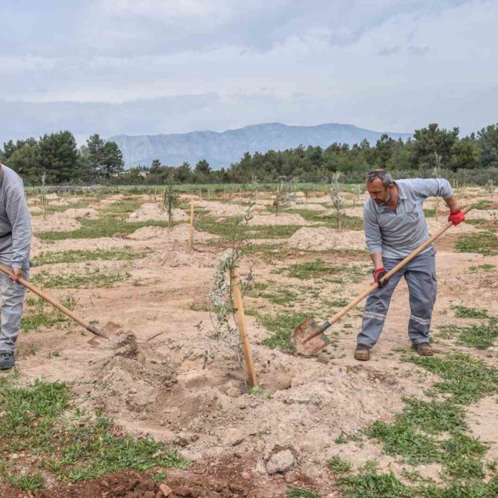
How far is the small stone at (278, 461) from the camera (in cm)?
317.8
